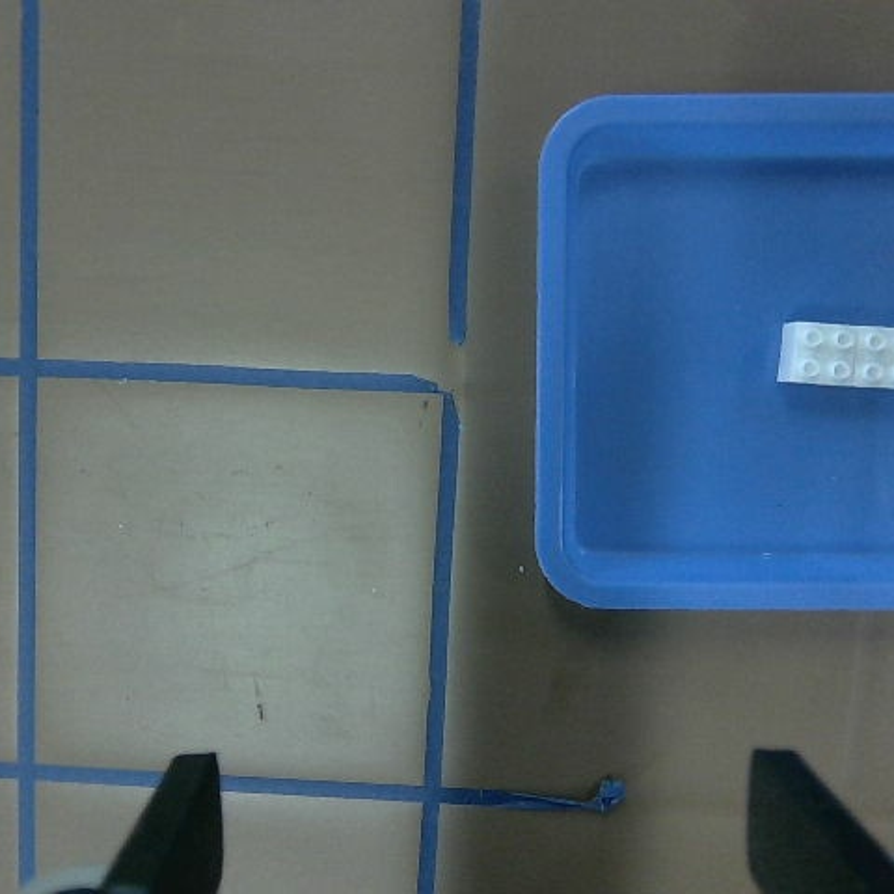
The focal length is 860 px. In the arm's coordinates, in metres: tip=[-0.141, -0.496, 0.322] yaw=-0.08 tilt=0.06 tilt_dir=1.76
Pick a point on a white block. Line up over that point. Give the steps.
White block: at (840, 354)
Spot straight below the gripper: (459, 521)
Error right in the image ≈ 0.202 m
Error up in the image ≈ 0.088 m
Image right, in the arm's axes = (cos(yaw), sin(yaw)) = (cos(-0.08), sin(-0.08)) = (0.997, -0.080)
Image up, in the arm's axes = (-sin(yaw), cos(yaw)) = (0.080, 0.997)
Move = error right * image right + error up * image up = 0.202 * (0.997, -0.080) + 0.088 * (0.080, 0.997) = (0.208, 0.072) m
Target = tip + move = (-0.141, -0.496) + (0.208, 0.072) = (0.067, -0.424) m
Length of the move = sqrt(0.208^2 + 0.072^2) = 0.220 m
Lined up already (within 0.02 m)? 0.220 >= 0.02, so no
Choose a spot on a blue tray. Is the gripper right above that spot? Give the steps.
Blue tray: at (708, 222)
Spot straight below the gripper: (459, 521)
Error right in the image ≈ 0.138 m
Error up in the image ≈ 0.162 m
Image right, in the arm's axes = (cos(yaw), sin(yaw)) = (cos(-0.08), sin(-0.08)) = (0.997, -0.080)
Image up, in the arm's axes = (-sin(yaw), cos(yaw)) = (0.080, 0.997)
Move = error right * image right + error up * image up = 0.138 * (0.997, -0.080) + 0.162 * (0.080, 0.997) = (0.151, 0.150) m
Target = tip + move = (-0.141, -0.496) + (0.151, 0.150) = (0.010, -0.346) m
Length of the move = sqrt(0.151^2 + 0.150^2) = 0.213 m
Lined up (within 0.02 m)? 0.213 >= 0.02, so no
